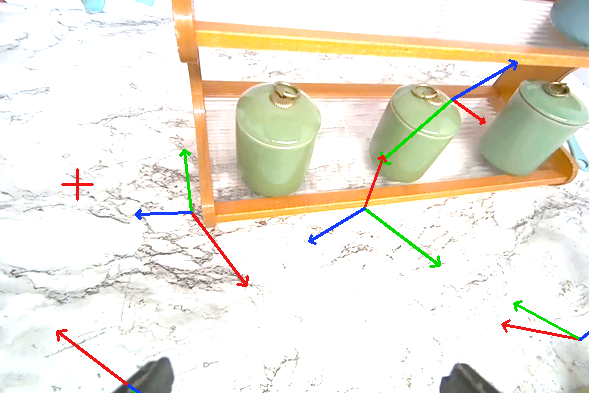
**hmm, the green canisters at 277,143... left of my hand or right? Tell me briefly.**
Left!

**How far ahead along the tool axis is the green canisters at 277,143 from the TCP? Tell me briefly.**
Looks like 16.9cm.

